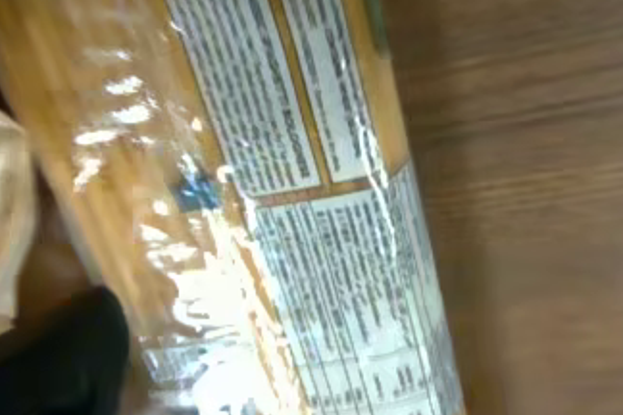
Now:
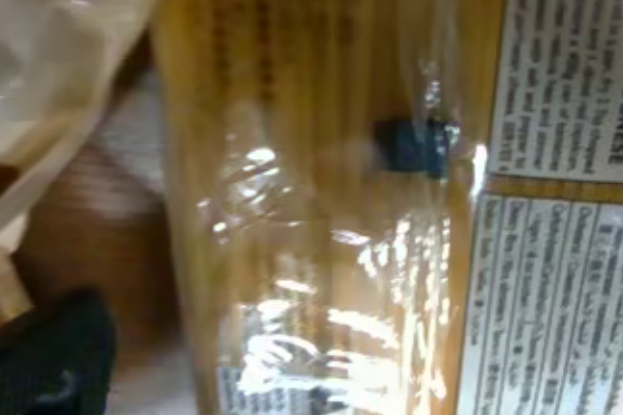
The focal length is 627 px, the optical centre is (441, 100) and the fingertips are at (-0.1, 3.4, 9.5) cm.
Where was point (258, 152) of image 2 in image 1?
[118, 217]
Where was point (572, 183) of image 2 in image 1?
[289, 193]
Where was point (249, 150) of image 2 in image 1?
[112, 217]
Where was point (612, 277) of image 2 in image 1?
[339, 240]
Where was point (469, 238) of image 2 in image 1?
[248, 237]
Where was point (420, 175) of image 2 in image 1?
[204, 210]
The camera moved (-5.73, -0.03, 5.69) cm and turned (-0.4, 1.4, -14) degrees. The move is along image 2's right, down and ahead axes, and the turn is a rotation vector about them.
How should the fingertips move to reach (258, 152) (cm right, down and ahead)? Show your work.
Match in image 1: (118, 217)
Lens distortion: small
With the camera's turn undone = (118, 217) rotated by (0.4, -1.4, 14) degrees = (80, 130)
Disparity in x = 80 - 258 = -178 px
Pixels from centre = 80 - 441 = -361 px
Depth = (focal length * move right - pixels from centre * move ahead) / disparity = (627 * (-5.73) - (-361) * 5.69) / (-178) = (-3592.71 - (-2054.09)) / (-178) = -1538.62 / (-178) = 8.6 cm
Right of the camera = (x - centre x) * depth / focal length = (258 - 441) * 8.6 / 627 = -2.5 cm
Down from the camera = (y - centre y) * depth / focal length = (152 - 100) * 8.6 / 627 = 0.7 cm
From the fingertips = (right, down, depth) - fingertips = (-2.5, 0.7, 8.6) - (-0.1, 3.4, 9.5) = (-2.4, -2.7, -0.9) cm
Between the fingers? no
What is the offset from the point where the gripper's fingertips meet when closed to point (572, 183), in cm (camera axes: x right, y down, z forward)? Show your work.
Match in image 1: (289, 193)
Lens distortion: small
With the camera's turn undone = (289, 193) rotated by (0.4, -1.4, 14) degrees = (255, 148)
Disparity in x = 255 - 572 = -317 px
Pixels from centre = 255 - 441 = -186 px
Depth = (focal length * move right - pixels from centre * move ahead) / disparity = (627 * (-5.73) - (-186) * 5.69) / (-317) = (-3592.71 - (-1058.34)) / (-317) = -2534.37 / (-317) = 8.0 cm
Right of the camera = (x - centre x) * depth / focal length = (572 - 441) * 8.0 / 627 = 1.7 cm
Down from the camera = (y - centre y) * depth / focal length = (183 - 100) * 8.0 / 627 = 1.1 cm
From the fingertips = (right, down, depth) - fingertips = (1.7, 1.1, 8.0) - (-0.1, 3.4, 9.5) = (1.8, -2.3, -1.5) cm
Between the fingers? no
